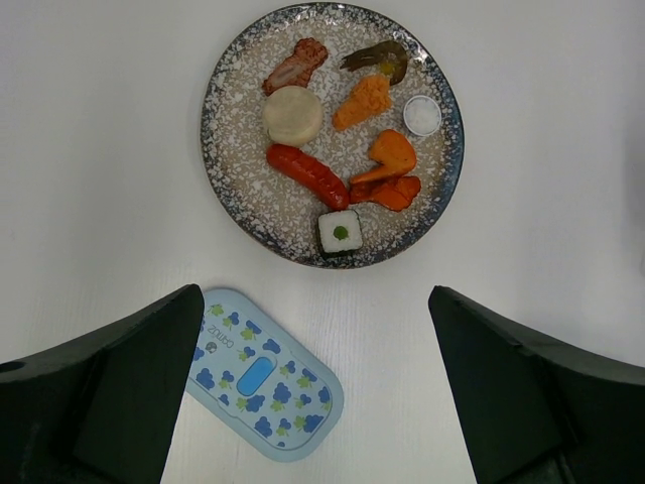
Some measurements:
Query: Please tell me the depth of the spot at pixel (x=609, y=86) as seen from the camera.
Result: I'd estimate 48.1 centimeters.
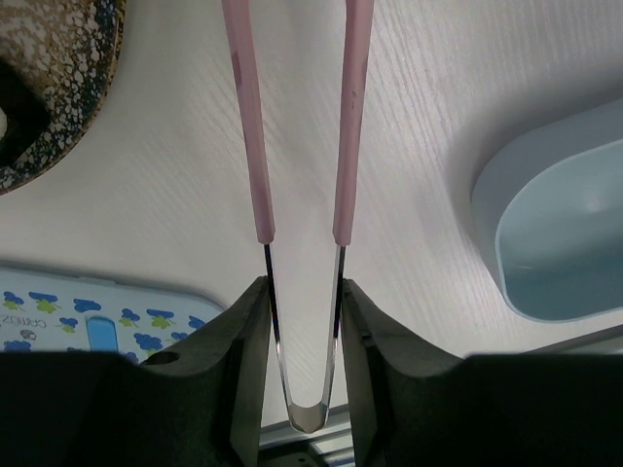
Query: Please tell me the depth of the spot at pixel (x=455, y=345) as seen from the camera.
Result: I'd estimate 27.7 centimeters.
